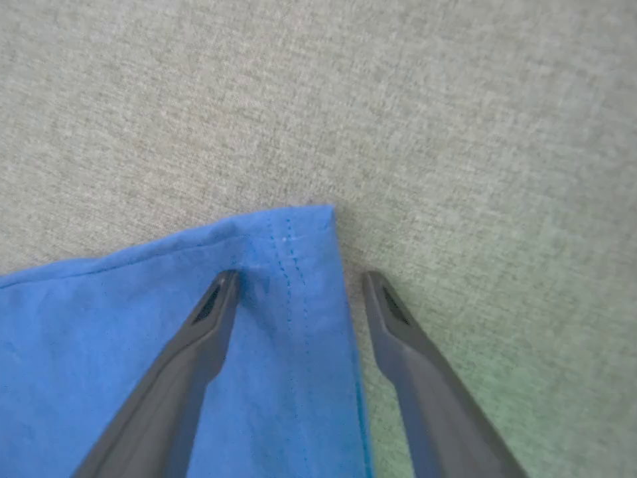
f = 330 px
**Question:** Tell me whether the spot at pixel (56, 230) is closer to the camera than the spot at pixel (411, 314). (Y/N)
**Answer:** N

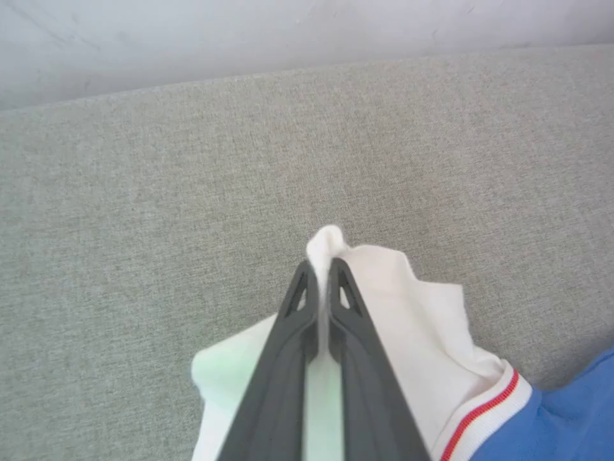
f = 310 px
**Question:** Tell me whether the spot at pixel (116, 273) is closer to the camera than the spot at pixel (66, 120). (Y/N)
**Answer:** Y

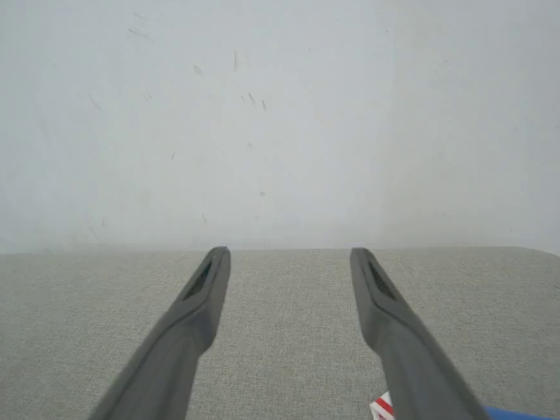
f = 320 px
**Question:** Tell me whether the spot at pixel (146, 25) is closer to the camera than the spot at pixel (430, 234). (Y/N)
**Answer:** Y

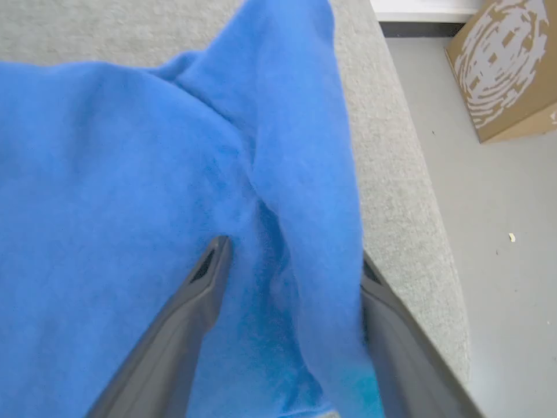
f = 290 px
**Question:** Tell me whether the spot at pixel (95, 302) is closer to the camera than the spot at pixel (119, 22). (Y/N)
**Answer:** Y

